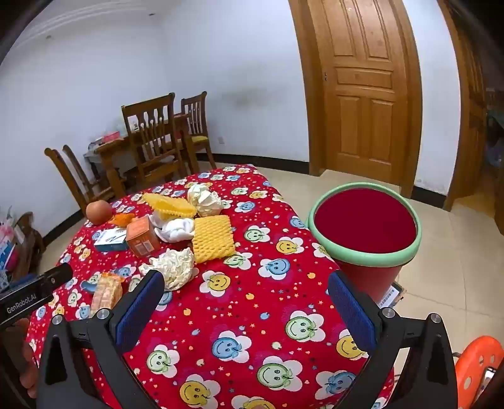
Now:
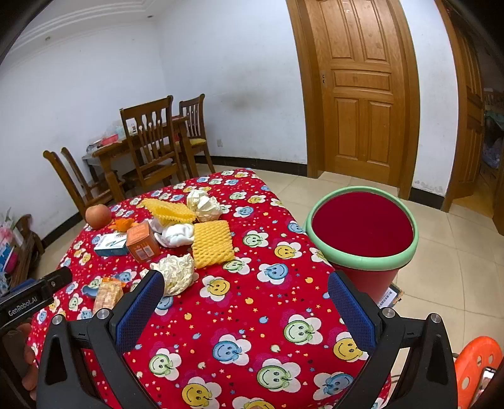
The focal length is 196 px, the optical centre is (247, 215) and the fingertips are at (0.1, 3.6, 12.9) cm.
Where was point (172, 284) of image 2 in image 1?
[172, 279]
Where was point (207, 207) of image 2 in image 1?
[208, 202]
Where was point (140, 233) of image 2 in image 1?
[140, 228]
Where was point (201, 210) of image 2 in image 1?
[201, 204]
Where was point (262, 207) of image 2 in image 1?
[264, 202]
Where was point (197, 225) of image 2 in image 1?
[198, 219]
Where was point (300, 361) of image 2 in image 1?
[302, 359]
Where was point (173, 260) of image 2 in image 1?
[172, 254]
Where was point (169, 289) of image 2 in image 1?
[168, 284]
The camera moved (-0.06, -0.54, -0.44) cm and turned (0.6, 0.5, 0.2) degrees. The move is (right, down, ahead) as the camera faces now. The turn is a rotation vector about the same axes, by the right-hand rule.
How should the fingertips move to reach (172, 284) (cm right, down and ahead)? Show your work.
Match in image 1: (172, 279)
Lens distortion: too large to triangulate
Depth by eye ≈ 21.3 cm
Right of the camera ≈ -9.0 cm
Down from the camera ≈ 8.3 cm
From the fingertips = (right, down, depth) - fingertips = (-9.0, 8.3, 21.3) - (0.1, 3.6, 12.9) = (-9.1, 4.7, 8.4) cm
If I closed now, would that point be between the fingertips? no
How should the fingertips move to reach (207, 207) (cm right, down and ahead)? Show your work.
Match in image 1: (208, 202)
Lens distortion: small
With the camera's turn undone = (208, 202) rotated by (-0.6, -0.5, -0.2) degrees = (206, 204)
Shift in y = 204 - 207 = -3 px, too small to triangulate
Depth by eye ≈ 32.1 cm
Right of the camera = (x - centre x) * depth / focal length = (207 - 247) * 32.1 / 196 = -6.6 cm
Down from the camera = (y - centre y) * depth / focal length = (207 - 215) * 32.1 / 196 = -1.3 cm
From the fingertips = (right, down, depth) - fingertips = (-6.6, -1.3, 32.1) - (0.1, 3.6, 12.9) = (-6.7, -4.9, 19.2) cm
If I closed now, would that point be between the fingertips? no
